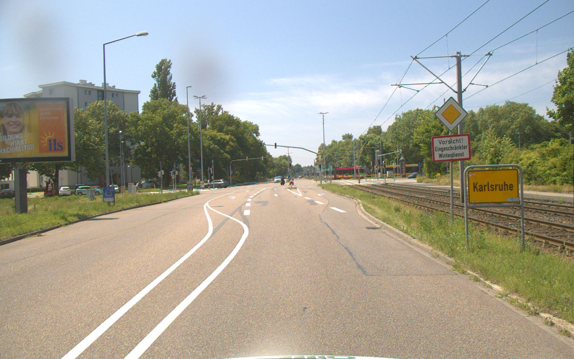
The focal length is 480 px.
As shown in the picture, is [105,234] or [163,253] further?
[105,234]

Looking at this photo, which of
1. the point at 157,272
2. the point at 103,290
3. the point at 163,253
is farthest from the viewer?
the point at 163,253

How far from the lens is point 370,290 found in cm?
650

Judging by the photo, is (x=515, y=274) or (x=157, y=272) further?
(x=157, y=272)

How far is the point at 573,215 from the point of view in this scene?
1623 centimetres

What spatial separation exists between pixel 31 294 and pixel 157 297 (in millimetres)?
1925

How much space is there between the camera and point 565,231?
12.6 meters

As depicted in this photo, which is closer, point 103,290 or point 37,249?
point 103,290

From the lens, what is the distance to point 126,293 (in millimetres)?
6425

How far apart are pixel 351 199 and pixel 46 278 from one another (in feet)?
74.3

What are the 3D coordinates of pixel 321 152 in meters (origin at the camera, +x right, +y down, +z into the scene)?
(4.72, -3.63, 75.97)

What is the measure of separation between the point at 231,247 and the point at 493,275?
226 inches

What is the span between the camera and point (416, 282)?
7.00 meters

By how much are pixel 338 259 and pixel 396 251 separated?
1439mm

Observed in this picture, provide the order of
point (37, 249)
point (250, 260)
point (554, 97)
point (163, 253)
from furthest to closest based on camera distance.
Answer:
point (554, 97) → point (37, 249) → point (163, 253) → point (250, 260)

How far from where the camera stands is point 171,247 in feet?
36.1

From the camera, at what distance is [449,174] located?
63.3 m

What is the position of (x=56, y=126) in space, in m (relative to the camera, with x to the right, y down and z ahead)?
(-10.93, -2.23, 22.45)

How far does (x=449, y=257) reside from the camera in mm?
8701

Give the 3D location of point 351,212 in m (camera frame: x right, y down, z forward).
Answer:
(2.48, 1.41, 19.95)

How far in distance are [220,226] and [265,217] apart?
10.9 feet

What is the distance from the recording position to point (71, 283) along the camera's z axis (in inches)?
286

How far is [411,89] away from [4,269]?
2057cm
